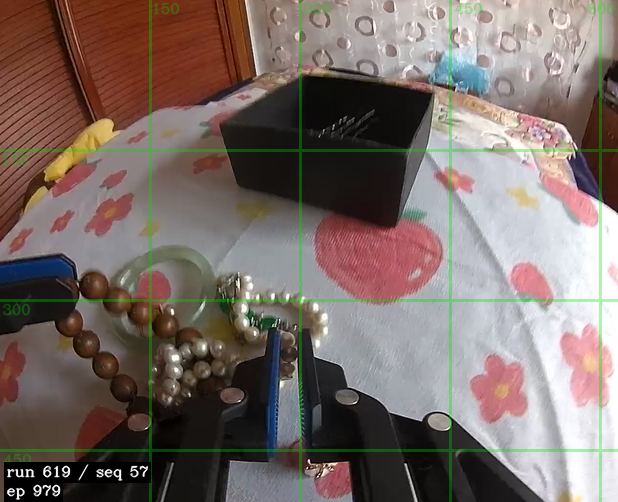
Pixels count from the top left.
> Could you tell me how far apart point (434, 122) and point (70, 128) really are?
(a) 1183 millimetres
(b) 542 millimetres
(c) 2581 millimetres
(a)
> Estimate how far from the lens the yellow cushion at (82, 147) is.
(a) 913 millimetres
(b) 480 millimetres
(b)
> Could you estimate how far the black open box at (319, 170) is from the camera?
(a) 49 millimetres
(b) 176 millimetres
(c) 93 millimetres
(b)
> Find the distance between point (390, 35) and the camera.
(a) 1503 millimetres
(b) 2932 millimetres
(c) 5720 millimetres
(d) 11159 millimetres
(a)
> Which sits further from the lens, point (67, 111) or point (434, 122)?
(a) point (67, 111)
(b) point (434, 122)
(b)
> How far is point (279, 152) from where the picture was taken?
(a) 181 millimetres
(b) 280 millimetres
(a)
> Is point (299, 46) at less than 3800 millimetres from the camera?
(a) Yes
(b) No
(a)
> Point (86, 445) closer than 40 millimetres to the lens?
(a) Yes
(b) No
(b)
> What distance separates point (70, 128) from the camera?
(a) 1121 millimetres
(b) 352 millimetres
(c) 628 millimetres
(c)
